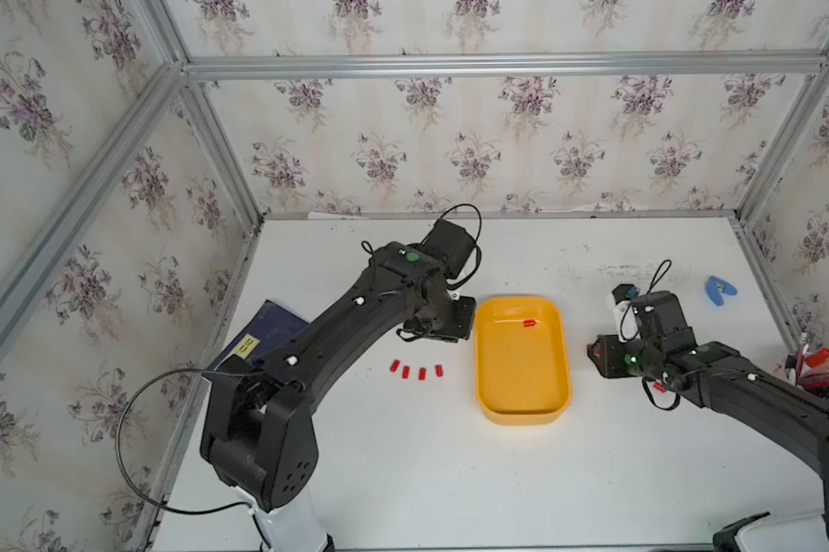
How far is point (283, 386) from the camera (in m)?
0.465
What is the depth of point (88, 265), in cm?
76.3
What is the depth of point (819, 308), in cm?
104.4
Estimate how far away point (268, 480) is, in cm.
45.9
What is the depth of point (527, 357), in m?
0.981
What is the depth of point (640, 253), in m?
1.175
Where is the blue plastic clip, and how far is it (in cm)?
(713, 284), 108.4 cm
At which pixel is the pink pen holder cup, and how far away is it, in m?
(820, 373), 0.861 m
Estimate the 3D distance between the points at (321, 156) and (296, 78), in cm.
17.8
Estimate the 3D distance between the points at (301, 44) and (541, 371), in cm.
75.1
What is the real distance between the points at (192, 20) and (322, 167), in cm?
36.2
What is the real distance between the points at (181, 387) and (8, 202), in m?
0.468
